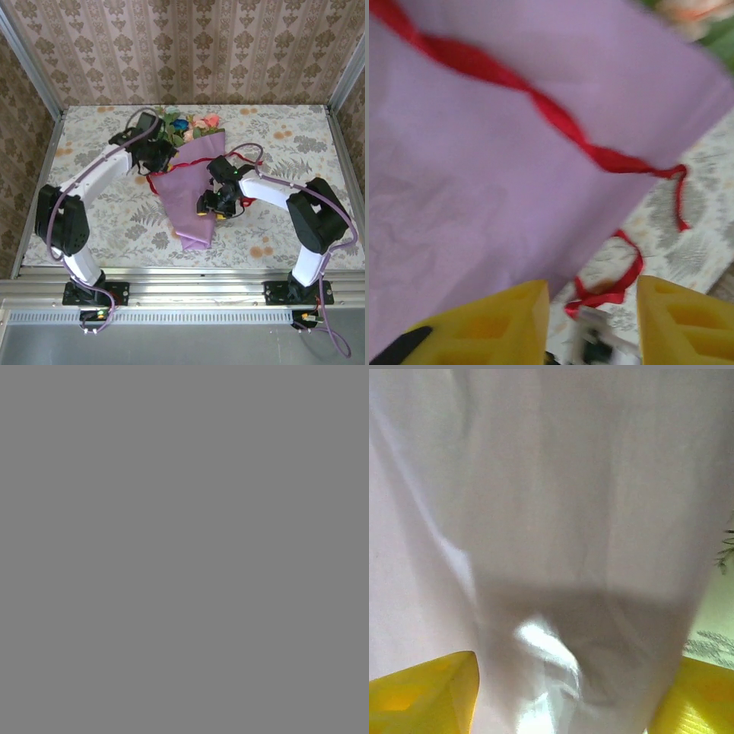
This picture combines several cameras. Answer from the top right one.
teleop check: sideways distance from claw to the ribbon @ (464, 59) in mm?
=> left: 69 millimetres
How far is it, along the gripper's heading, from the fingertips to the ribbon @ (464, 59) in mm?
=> 107 millimetres
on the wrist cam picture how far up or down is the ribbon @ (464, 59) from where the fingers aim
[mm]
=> up: 62 millimetres
